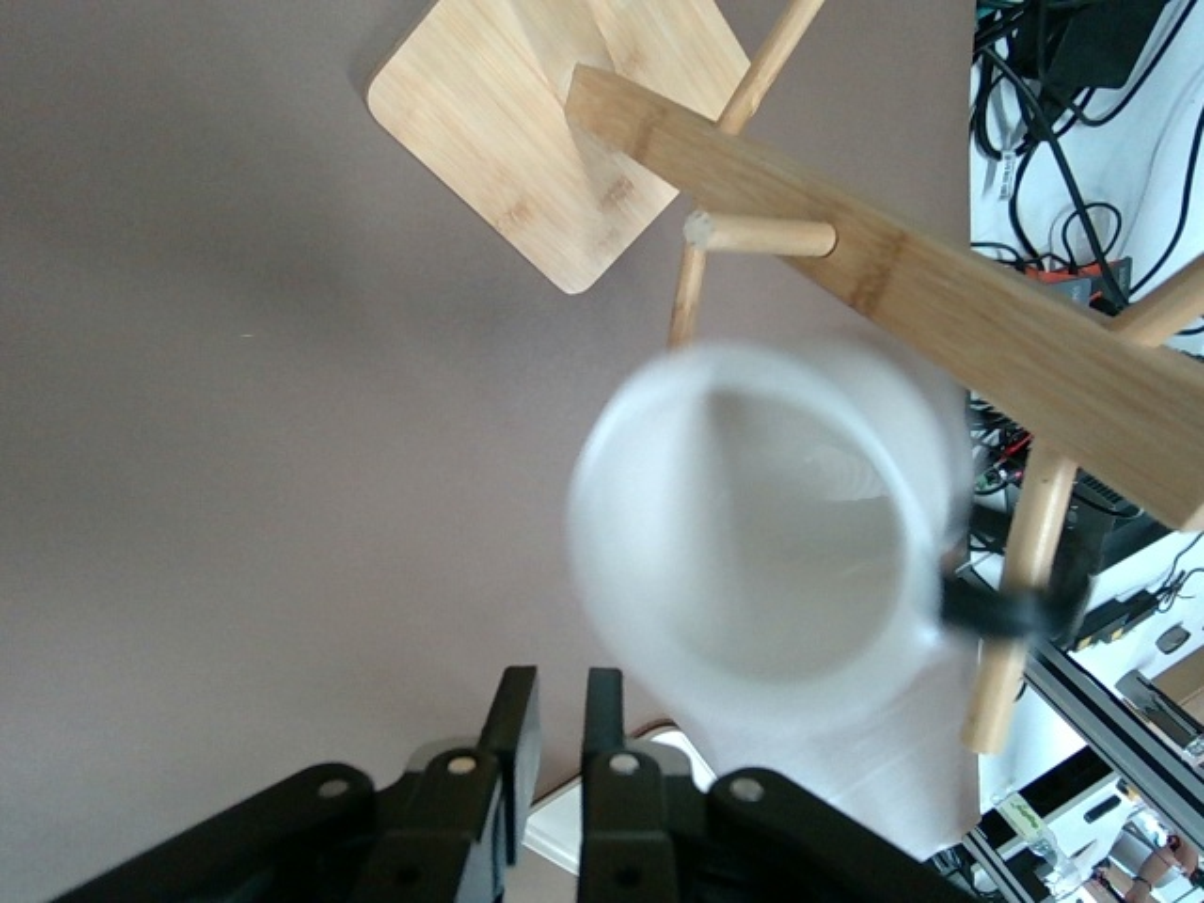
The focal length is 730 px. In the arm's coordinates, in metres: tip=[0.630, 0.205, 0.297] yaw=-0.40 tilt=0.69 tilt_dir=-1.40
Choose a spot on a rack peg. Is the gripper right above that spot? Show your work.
Rack peg: pixel (764, 236)
Where the gripper would land: (352, 266)
Error right in the picture: about 0.089 m
Error up in the picture: about 0.078 m
Picture right, in the arm's axes = (cos(yaw), sin(yaw)) = (cos(-0.40), sin(-0.40)) = (0.921, -0.389)
Picture up, in the arm's axes = (-sin(yaw), cos(yaw)) = (0.389, 0.921)
Move = error right * picture right + error up * picture up = 0.089 * (0.921, -0.389) + 0.078 * (0.389, 0.921) = (0.112, 0.037) m
Goal = tip + move = (0.630, 0.205) + (0.112, 0.037) = (0.742, 0.242) m
Distance to move = sqrt(0.112^2 + 0.037^2) = 0.118 m
Lined up (within 0.02 m)? 0.118 >= 0.02, so no
